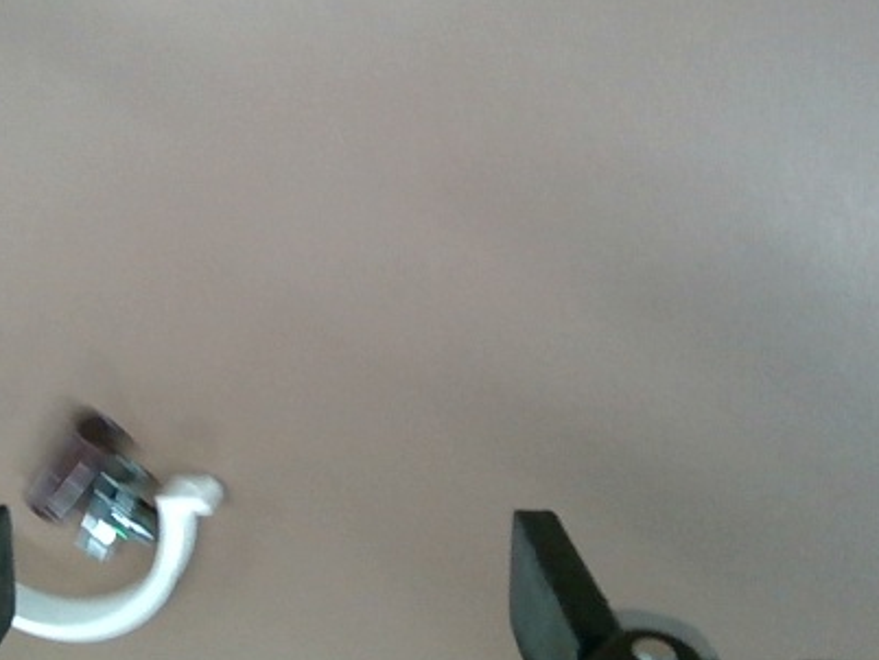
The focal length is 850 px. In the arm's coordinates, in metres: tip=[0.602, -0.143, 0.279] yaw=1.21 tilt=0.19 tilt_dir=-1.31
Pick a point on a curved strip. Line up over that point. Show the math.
Curved strip: at (57, 619)
Spot straight below the gripper: (379, 251)
Error right in the picture ≈ -0.195 m
Error up in the picture ≈ -0.230 m
Picture right, in the arm's axes = (cos(yaw), sin(yaw)) = (cos(1.21), sin(1.21)) = (0.353, 0.936)
Picture up, in the arm's axes = (-sin(yaw), cos(yaw)) = (-0.936, 0.353)
Move = error right · picture right + error up · picture up = -0.195 · (0.353, 0.936) + (-0.230) · (-0.936, 0.353) = (0.146, -0.264) m
Target = tip + move = (0.602, -0.143) + (0.146, -0.264) = (0.748, -0.407) m
Distance to move = √(0.146² + (-0.264)²) = 0.302 m
Lined up already (within 0.02 m)? 0.302 ≥ 0.02, so no
